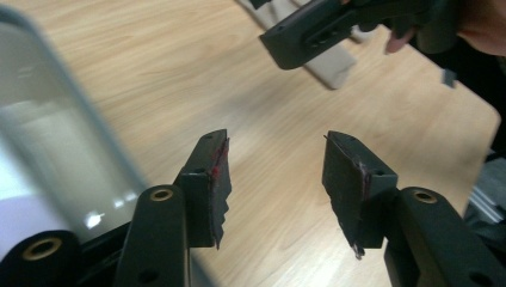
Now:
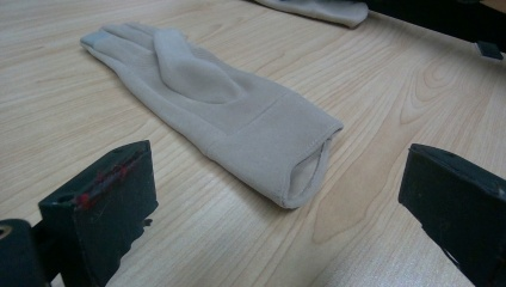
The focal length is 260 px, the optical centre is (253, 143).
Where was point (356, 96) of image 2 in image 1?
[352, 111]
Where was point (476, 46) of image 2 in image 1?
[443, 72]
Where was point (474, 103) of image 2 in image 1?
[423, 125]
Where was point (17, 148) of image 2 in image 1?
[152, 131]
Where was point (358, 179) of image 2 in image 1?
hidden
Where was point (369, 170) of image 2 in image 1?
hidden
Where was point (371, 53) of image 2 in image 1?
[368, 71]
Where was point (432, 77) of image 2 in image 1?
[404, 99]
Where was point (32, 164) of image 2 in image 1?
[165, 143]
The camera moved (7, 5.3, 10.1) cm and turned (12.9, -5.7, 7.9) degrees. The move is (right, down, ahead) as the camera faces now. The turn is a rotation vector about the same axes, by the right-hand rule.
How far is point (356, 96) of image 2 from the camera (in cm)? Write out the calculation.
Match in image 1: (352, 111)
Lens distortion: small
Corrected for the turn = (352, 111) rotated by (-12.9, 5.7, -7.9) degrees = (380, 154)
Disparity in y = 154 - 96 = 58 px
Pixels from centre = 154 - 143 = 11 px
Depth = (focal length * move down - pixels from centre * move ahead) / disparity = (260 * 5.3 - 11 * 10.1) / 58 = (1378 - 111.1) / 58 = 1266.9 / 58 = 21.8 cm
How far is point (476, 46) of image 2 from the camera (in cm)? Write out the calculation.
Match in image 1: (443, 72)
Lens distortion: small
Corrected for the turn = (443, 72) rotated by (-12.9, 5.7, -7.9) degrees = (467, 101)
Disparity in y = 101 - 46 = 55 px
Pixels from centre = 101 - 143 = -42 px
Depth = (focal length * move down - pixels from centre * move ahead) / disparity = (260 * 5.3 - (-42) * 10.1) / 55 = (1378 - (-424.2)) / 55 = 1802.2 / 55 = 32.8 cm
